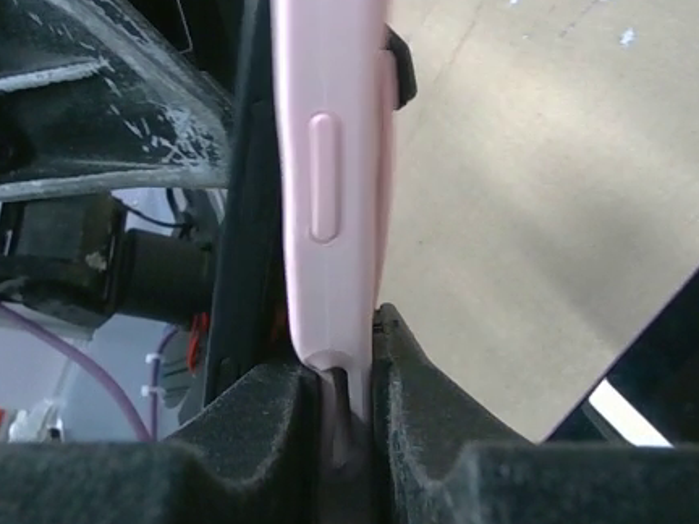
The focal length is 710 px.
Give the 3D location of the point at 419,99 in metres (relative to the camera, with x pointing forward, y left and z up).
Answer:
(0.343, -0.034, 0.080)

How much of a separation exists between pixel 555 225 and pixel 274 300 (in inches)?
6.12

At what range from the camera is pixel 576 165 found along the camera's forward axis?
24.6 cm

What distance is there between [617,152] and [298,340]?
168mm

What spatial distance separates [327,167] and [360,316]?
24 mm

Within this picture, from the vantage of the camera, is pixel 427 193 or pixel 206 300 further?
pixel 206 300

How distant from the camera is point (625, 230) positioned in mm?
223

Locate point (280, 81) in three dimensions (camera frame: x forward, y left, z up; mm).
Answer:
(83, 8, 21)

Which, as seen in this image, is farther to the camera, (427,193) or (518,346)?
(427,193)

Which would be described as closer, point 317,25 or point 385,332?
point 317,25

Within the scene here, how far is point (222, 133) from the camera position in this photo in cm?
12.2

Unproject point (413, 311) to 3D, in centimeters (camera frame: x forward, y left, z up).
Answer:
(31.1, -2.8, -2.2)

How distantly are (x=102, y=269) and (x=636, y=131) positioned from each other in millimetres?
339

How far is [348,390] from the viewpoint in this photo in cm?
10.0

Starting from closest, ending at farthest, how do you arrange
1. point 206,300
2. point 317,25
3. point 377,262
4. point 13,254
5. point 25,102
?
point 317,25, point 377,262, point 25,102, point 13,254, point 206,300

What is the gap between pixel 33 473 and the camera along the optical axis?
34mm

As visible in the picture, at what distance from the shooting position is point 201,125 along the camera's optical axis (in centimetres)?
12.4

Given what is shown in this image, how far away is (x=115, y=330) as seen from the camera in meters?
0.725

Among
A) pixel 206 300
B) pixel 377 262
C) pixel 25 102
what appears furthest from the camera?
pixel 206 300

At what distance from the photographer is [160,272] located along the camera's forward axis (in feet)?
1.581

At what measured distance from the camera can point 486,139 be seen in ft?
0.957

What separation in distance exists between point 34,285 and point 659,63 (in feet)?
1.187

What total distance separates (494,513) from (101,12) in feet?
0.380
